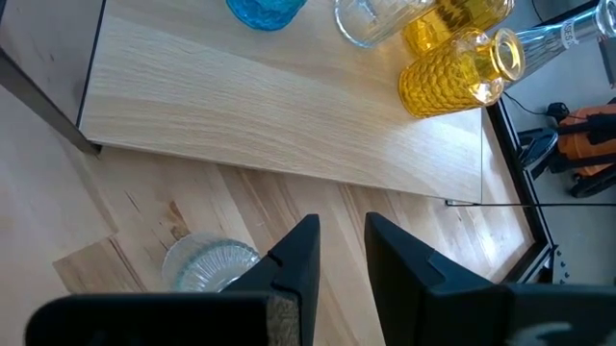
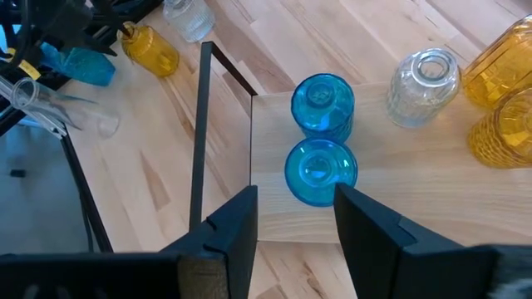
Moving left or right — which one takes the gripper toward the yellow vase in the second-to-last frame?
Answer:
right
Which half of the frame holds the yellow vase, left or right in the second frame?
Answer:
left
